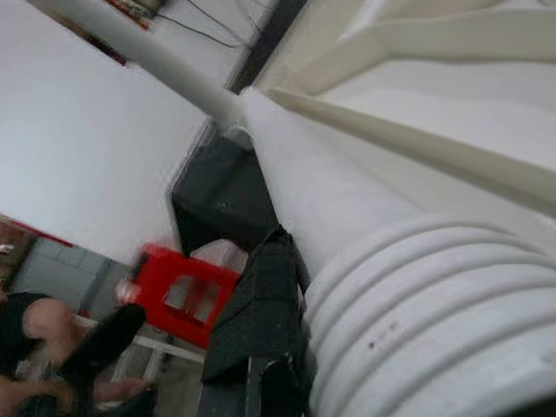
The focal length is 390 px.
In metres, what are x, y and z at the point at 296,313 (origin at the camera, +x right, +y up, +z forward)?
(0.003, -0.019, 0.070)

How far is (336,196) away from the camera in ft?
0.322

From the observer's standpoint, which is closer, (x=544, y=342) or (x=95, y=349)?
(x=544, y=342)

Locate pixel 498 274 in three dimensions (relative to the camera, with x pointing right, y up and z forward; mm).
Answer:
(38, -12, 68)

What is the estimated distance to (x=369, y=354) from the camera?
0.065m

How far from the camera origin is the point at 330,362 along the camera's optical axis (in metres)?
0.069

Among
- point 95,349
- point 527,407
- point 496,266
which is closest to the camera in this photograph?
point 527,407

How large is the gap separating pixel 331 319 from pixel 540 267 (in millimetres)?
39

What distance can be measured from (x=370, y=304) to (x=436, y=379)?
16 millimetres

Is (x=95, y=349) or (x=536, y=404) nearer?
(x=536, y=404)

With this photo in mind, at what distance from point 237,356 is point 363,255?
0.092 feet

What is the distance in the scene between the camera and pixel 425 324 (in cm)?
6.3

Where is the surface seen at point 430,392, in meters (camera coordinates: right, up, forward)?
(0.022, -0.026, 0.055)

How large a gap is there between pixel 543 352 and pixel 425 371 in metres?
0.016

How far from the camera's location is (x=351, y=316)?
0.227 ft

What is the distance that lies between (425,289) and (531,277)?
17 millimetres

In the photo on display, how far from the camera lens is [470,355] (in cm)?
5.6

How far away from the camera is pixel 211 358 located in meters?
0.071

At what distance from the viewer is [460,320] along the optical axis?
0.200 feet

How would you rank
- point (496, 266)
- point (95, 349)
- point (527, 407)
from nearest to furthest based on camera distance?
point (527, 407) → point (496, 266) → point (95, 349)

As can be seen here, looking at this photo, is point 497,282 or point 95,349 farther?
point 95,349

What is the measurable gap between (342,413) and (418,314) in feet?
0.067

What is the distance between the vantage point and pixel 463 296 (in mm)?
64
